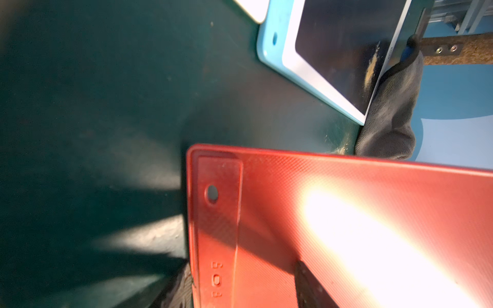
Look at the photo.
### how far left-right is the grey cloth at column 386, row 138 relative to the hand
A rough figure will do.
right by 23 cm

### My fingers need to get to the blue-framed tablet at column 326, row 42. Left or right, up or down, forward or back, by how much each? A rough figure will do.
right by 5 cm; up by 10 cm; forward by 7 cm

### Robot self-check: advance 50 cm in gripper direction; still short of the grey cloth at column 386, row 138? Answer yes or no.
no

